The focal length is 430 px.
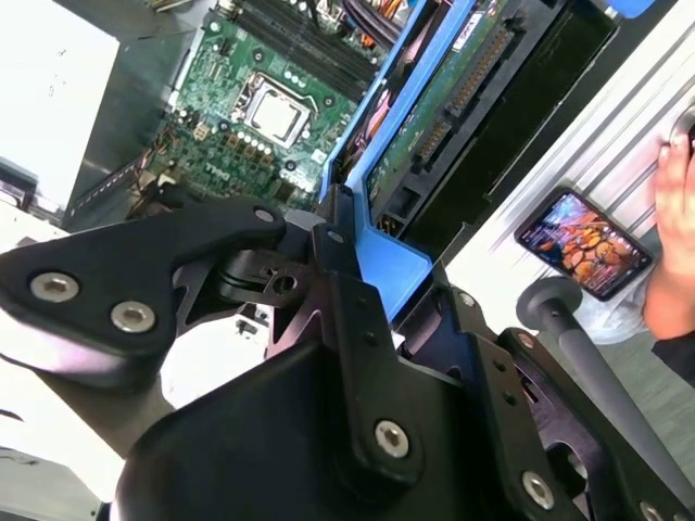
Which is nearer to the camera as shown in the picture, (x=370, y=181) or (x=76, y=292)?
(x=76, y=292)

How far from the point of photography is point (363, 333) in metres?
0.08

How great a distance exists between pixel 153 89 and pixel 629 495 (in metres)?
0.41

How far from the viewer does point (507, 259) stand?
51.3 cm

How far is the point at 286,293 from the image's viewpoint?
0.11 meters

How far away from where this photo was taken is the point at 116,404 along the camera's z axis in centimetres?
6.6

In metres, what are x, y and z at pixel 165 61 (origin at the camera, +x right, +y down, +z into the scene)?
(-0.150, -0.163, 0.352)

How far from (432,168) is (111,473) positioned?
0.11 m

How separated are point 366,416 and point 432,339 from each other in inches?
2.33

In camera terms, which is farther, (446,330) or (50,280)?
(446,330)

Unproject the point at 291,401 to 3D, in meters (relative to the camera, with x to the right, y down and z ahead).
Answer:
(-0.009, 0.024, 0.071)

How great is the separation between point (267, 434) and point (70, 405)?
1.15 inches

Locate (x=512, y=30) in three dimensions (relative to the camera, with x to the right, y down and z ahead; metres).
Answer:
(0.043, -0.059, 0.111)

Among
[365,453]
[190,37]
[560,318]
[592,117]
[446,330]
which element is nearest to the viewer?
[365,453]

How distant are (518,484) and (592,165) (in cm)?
47.2

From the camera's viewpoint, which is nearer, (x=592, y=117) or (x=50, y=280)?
(x=50, y=280)

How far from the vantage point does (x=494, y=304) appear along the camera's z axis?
0.55 meters

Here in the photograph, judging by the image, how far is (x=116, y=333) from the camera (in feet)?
0.21

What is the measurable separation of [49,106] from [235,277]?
25.8 centimetres

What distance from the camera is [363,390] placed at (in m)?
0.07

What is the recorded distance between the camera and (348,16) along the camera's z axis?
35.3 cm

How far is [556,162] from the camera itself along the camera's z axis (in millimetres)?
454

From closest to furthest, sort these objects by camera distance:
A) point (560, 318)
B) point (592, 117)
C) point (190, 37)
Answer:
point (190, 37)
point (592, 117)
point (560, 318)
